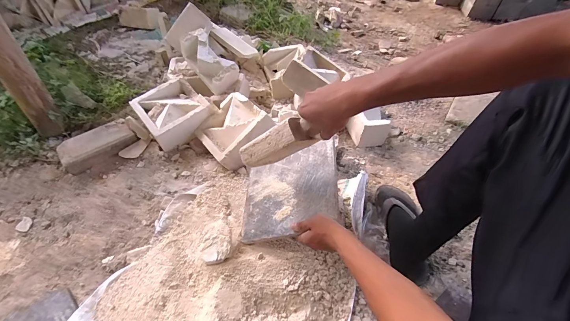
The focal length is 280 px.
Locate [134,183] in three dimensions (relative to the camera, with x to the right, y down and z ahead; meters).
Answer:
(-0.452, 0.068, 0.854)

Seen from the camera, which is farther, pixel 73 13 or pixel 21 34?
pixel 73 13

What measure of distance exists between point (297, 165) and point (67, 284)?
607 millimetres

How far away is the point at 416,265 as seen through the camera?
0.672m

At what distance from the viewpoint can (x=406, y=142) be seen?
97.6cm

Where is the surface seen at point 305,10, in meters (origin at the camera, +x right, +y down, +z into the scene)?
(0.152, -1.126, 2.129)

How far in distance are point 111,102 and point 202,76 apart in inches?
13.00

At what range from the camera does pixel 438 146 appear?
3.159 ft

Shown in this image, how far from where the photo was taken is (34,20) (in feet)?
4.849

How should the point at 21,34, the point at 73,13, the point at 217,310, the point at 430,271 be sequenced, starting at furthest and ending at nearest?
the point at 73,13
the point at 21,34
the point at 430,271
the point at 217,310

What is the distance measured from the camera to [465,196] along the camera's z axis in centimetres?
55.2

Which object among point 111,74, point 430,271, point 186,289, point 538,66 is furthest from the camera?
point 111,74

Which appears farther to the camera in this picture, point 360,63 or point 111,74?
point 360,63

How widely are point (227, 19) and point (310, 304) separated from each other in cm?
144.9

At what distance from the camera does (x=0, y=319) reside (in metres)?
0.616

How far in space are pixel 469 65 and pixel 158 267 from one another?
2.235 ft

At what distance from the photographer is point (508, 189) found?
1.486ft

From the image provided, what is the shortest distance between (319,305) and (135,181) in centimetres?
63.3

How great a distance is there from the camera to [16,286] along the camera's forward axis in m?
0.663

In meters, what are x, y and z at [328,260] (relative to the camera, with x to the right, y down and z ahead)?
(0.101, 0.233, 0.661)

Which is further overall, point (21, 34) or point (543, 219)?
point (21, 34)

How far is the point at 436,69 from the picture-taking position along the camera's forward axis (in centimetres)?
34.6

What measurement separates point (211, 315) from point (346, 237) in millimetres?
303
